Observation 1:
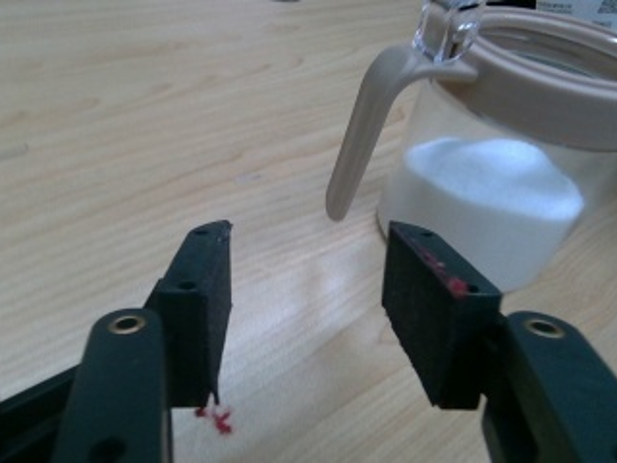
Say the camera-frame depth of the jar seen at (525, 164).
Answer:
14.8cm.
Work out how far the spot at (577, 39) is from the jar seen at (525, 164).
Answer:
6.7cm.
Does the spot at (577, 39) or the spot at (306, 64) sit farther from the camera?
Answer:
The spot at (306, 64).
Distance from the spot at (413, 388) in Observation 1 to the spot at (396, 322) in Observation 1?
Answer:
6.4cm.
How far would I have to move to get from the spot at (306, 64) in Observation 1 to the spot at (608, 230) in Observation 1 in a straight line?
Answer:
23.3cm.
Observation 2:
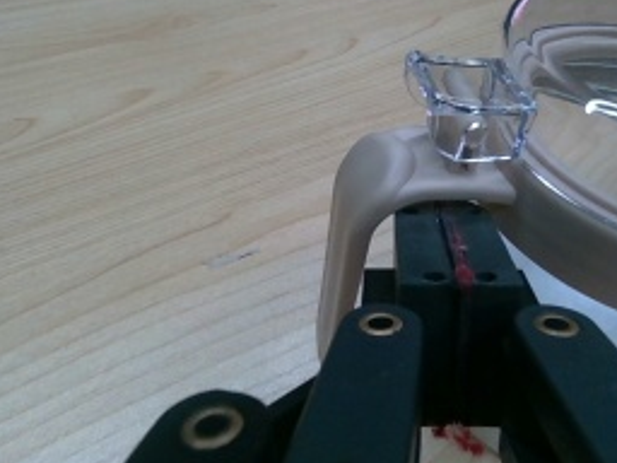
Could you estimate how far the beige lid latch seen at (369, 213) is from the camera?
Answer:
8.0cm.
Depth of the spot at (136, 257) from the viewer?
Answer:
19.2cm.
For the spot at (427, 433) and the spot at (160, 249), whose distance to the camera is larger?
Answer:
The spot at (160, 249).
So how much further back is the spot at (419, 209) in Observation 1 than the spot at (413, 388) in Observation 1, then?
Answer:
2.8cm.
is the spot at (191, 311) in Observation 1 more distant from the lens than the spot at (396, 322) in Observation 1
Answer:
No.
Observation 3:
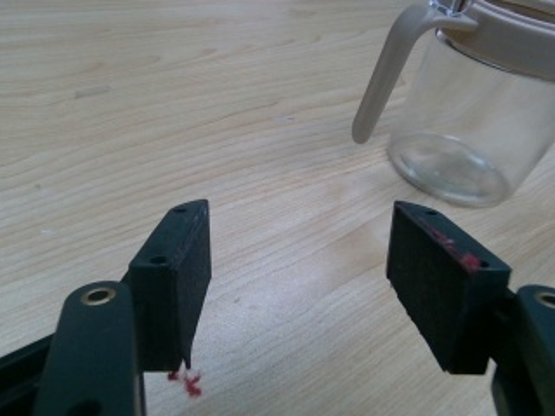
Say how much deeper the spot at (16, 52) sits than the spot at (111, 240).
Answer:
10.2cm.
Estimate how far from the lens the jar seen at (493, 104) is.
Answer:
17.7cm.
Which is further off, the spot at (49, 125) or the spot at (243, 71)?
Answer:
The spot at (243, 71).
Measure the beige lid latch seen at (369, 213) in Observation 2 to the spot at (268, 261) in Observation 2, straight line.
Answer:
11.3cm.
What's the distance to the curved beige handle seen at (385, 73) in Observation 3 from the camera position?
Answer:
18.1cm.
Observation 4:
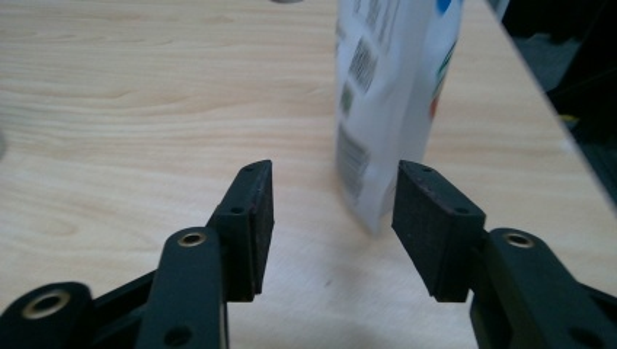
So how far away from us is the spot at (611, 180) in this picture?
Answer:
97.2cm.
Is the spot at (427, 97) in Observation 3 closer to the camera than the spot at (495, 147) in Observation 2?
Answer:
No.
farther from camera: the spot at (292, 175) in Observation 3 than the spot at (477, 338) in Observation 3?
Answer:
Yes.
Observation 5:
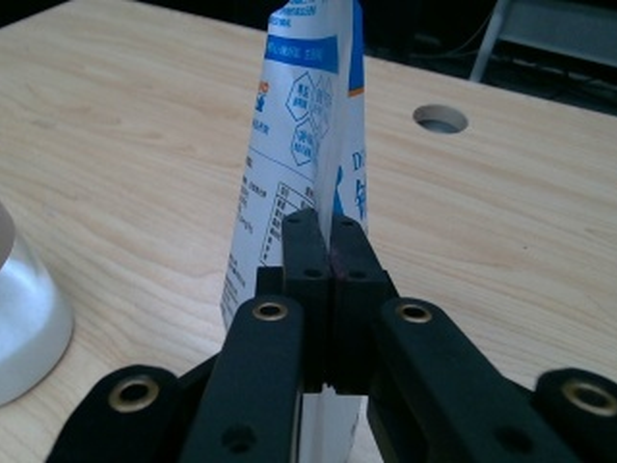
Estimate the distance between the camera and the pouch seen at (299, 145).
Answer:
12.7cm.
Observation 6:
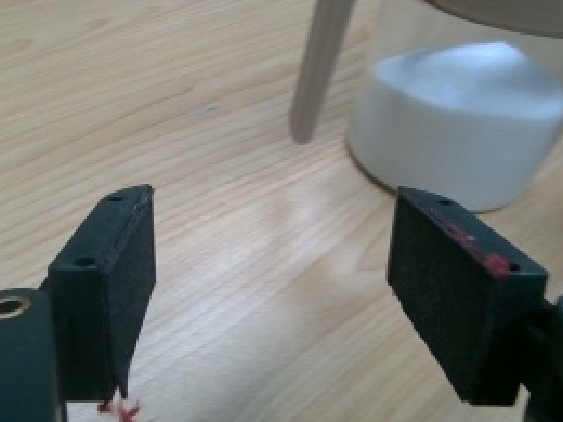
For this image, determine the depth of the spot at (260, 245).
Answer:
17.0cm.
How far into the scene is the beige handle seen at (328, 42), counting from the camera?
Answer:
15.4cm.
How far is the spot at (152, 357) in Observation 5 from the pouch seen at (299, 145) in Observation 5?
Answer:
15.9cm.
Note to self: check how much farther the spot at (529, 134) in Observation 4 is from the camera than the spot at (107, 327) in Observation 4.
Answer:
14.8cm.
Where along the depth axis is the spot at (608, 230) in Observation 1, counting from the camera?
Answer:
23.9cm.
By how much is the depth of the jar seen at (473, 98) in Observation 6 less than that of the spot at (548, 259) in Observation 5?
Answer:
12.0cm.
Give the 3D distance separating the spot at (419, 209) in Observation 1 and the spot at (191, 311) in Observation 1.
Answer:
12.8cm.
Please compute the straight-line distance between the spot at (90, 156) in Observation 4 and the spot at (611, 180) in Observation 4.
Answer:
132.6cm.
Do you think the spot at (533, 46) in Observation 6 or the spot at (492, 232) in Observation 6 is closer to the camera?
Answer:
The spot at (492, 232) in Observation 6.
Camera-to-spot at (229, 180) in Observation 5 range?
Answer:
32.6cm.
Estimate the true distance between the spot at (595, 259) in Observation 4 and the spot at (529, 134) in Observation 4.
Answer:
9.3cm.
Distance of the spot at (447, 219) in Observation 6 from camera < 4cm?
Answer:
No.
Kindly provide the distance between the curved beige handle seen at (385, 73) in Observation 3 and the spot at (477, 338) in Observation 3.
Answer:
14.0cm.
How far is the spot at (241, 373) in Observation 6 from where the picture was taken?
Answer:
13.7cm.
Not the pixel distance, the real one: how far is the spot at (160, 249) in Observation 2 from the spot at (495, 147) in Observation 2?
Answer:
14.5cm.
